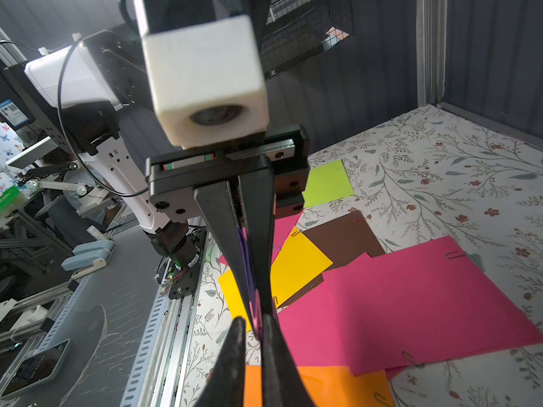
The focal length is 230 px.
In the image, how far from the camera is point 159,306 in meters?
0.519

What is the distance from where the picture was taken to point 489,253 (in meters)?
0.353

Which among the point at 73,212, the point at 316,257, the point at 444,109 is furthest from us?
the point at 73,212

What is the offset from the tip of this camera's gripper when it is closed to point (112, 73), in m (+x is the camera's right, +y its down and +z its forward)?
(-0.162, -0.177, 0.132)

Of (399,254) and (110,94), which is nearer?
(110,94)

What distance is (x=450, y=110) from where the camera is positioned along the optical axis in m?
0.640

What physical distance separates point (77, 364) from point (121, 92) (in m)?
0.576

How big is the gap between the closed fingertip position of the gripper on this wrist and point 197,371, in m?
0.379

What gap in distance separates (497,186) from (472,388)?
315 mm

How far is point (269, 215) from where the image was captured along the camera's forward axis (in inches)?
4.91

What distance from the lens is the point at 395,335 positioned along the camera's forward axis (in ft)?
1.049

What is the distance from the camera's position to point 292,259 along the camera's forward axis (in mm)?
472

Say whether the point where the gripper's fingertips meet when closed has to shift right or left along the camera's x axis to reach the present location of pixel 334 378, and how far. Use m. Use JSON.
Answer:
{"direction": "right", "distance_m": 0.089}

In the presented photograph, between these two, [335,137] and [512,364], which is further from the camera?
[335,137]

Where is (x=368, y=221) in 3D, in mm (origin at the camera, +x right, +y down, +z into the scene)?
(193, 33, 473)

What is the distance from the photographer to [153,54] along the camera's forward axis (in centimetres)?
5.8

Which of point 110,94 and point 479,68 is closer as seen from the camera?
point 110,94

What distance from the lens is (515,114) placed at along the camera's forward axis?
0.509 meters

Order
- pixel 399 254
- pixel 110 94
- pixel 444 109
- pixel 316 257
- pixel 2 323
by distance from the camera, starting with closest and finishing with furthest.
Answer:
pixel 110 94 → pixel 399 254 → pixel 316 257 → pixel 444 109 → pixel 2 323

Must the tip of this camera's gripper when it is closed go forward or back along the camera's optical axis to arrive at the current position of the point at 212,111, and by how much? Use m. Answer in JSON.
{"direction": "back", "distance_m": 0.031}

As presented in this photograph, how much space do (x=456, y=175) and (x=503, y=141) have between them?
119 millimetres

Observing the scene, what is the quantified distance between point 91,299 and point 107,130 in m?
0.535

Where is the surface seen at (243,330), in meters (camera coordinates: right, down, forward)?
(-0.011, 0.043, 0.084)

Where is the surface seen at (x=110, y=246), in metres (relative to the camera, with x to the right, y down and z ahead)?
(-0.576, 0.144, 0.780)

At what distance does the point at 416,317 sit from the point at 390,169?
0.327 meters

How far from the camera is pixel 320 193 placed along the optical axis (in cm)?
58.9

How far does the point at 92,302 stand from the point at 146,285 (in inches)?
7.70
